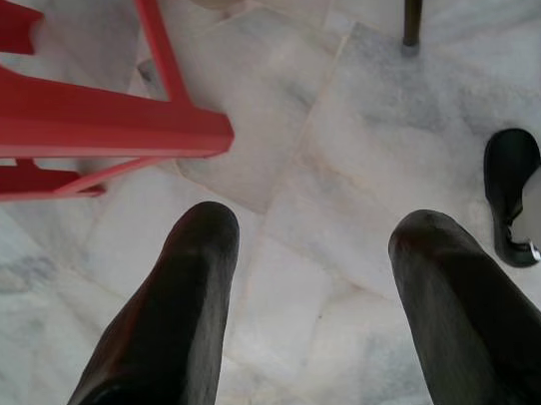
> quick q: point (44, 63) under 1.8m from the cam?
yes
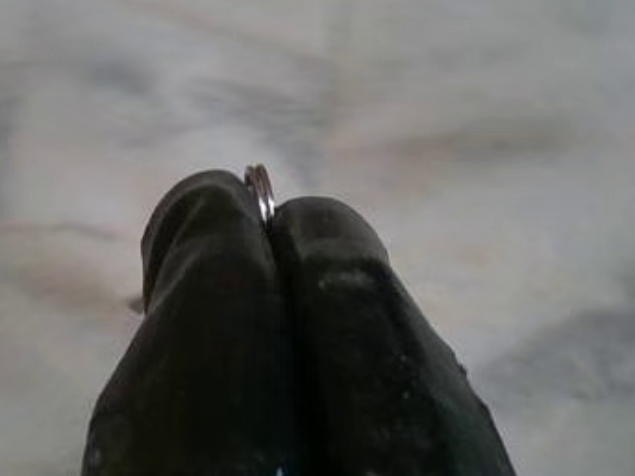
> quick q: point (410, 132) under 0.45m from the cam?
no
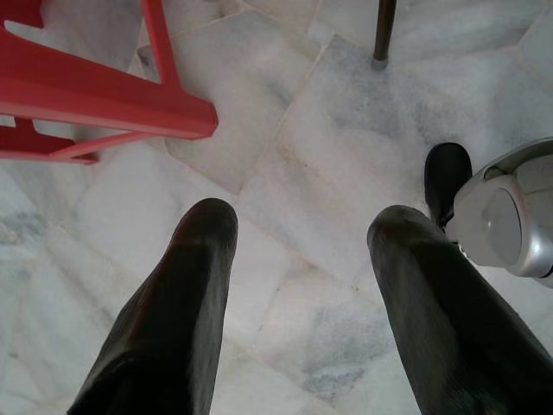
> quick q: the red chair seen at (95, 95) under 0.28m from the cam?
no
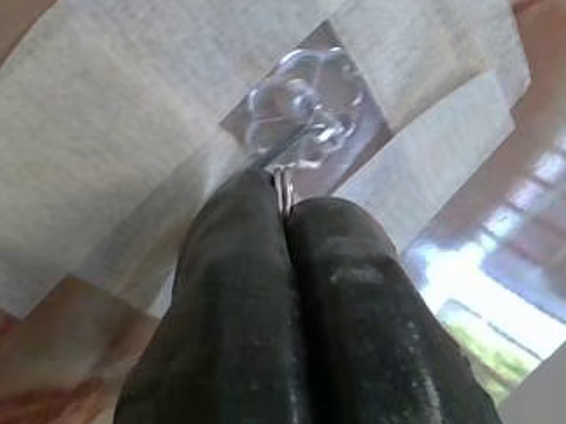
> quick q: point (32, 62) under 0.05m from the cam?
no
